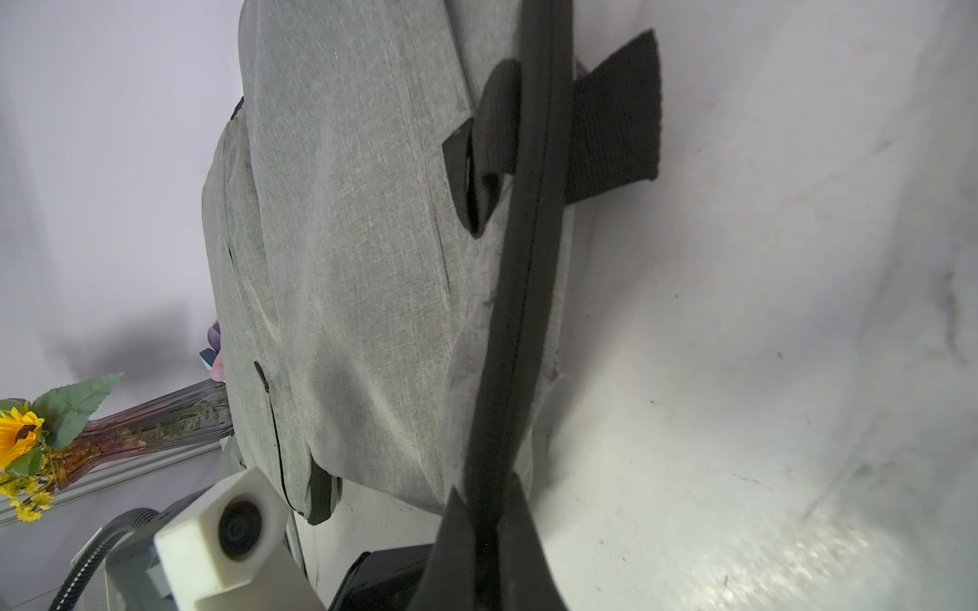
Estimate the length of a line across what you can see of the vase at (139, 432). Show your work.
Actual size: about 7.4 cm
Opposite edges: (131, 408), (146, 454)
Size in the image = sqrt((146 - 131)^2 + (454 - 408)^2) = 48 px
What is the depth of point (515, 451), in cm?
8.1
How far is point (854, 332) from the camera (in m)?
0.092
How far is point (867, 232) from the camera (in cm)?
8.8
